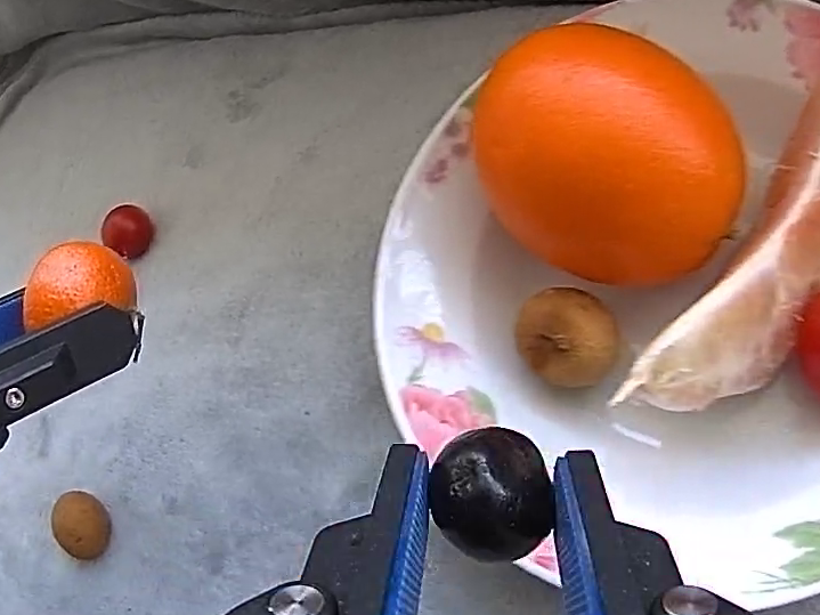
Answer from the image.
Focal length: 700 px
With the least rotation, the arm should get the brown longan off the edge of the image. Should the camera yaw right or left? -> left
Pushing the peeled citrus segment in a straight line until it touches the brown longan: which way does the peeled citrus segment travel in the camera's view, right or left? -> left
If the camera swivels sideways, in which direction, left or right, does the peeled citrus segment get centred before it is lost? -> right
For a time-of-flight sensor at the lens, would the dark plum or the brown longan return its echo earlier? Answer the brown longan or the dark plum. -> the dark plum
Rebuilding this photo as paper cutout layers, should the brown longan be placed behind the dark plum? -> yes
